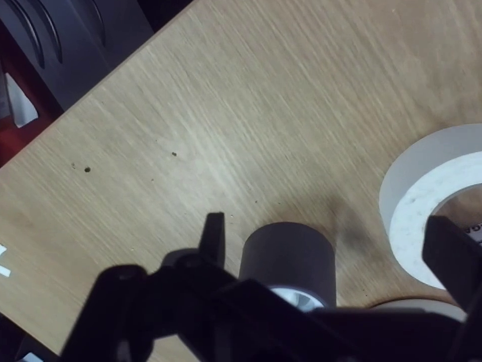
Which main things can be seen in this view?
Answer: Wooden table, white tape roll, dark cylinder, black gripper
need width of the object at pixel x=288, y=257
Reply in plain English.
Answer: My estimate is 3.6 inches.
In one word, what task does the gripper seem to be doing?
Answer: Grasping
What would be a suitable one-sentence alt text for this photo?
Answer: A dark gripper reaches over a light wooden table holding a roll of white tape and a dark cylinder.
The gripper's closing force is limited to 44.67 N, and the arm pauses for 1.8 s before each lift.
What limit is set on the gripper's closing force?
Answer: The gripper's closing force is limited to 44.67 N.
